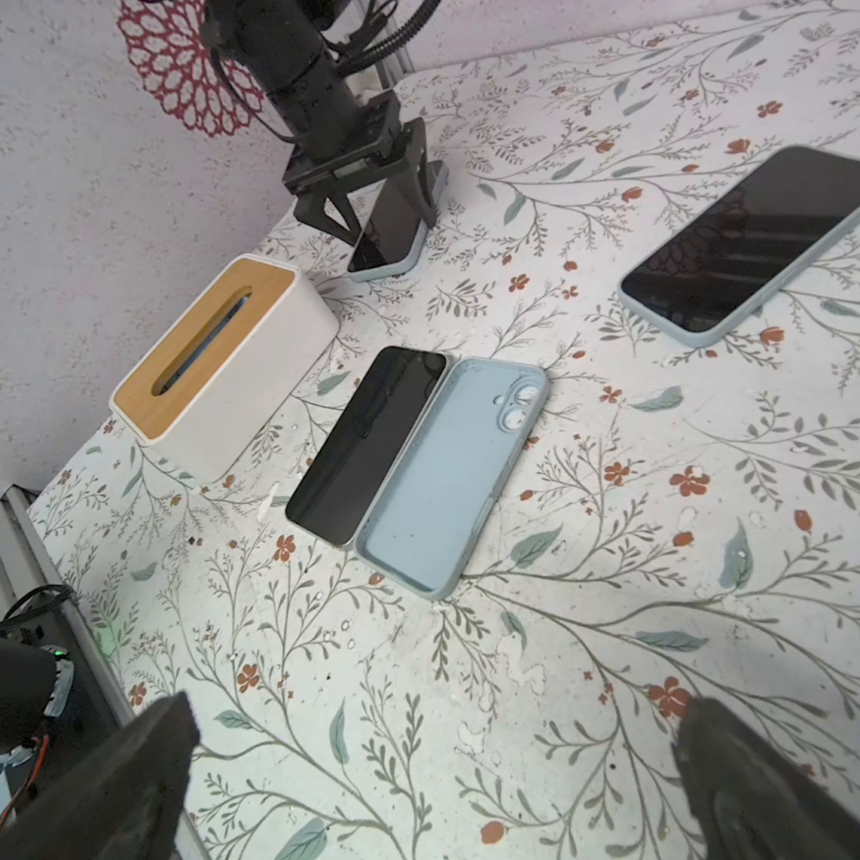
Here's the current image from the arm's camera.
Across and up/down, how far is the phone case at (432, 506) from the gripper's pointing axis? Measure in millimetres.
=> left by 6 mm / down by 85 mm
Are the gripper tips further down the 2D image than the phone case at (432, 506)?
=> yes
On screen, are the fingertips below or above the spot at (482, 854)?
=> above
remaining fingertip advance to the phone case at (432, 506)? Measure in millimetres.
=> 202 mm
